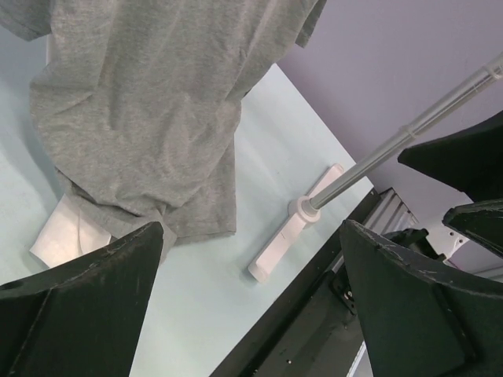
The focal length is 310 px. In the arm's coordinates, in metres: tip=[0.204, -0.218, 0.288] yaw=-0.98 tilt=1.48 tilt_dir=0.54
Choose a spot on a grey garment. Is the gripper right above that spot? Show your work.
Grey garment: at (147, 78)
Where the gripper would land: (126, 323)
Gap right in the image ≈ -0.059 m, after correcting for the viewing angle (in raw pixels, the point is right of the landing spot)
Gap up in the image ≈ 0.271 m
Image right, in the arm's axes = (cos(yaw), sin(yaw)) = (cos(-0.98), sin(-0.98)) = (0.557, -0.830)
Image up, in the arm's axes = (-sin(yaw), cos(yaw)) = (0.830, 0.557)
Move = gap right × image right + gap up × image up = -0.059 × (0.557, -0.830) + 0.271 × (0.830, 0.557) = (0.192, 0.200) m
Goal = tip + move = (0.204, -0.218) + (0.192, 0.200) = (0.396, -0.018) m
Distance to move = √(0.192² + 0.200²) = 0.277 m
Lined up (within 0.02 m)? 0.277 ≥ 0.02, so no
